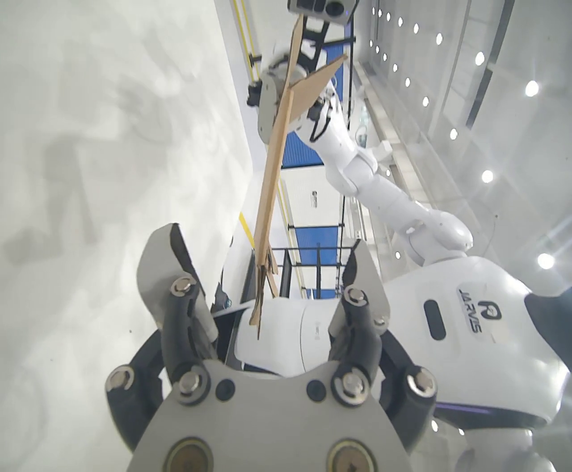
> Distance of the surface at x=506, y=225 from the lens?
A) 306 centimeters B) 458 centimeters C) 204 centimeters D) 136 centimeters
A) 306 centimeters
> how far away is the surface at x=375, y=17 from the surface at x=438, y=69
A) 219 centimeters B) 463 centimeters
A) 219 centimeters
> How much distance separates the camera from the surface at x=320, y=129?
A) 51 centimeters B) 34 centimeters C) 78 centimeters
B) 34 centimeters
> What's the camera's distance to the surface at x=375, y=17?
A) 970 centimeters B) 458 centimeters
B) 458 centimeters
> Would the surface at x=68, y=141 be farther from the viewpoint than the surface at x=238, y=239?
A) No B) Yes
A) No
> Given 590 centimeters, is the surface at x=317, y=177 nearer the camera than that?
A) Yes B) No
A) Yes
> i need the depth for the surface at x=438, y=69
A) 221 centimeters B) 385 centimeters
B) 385 centimeters
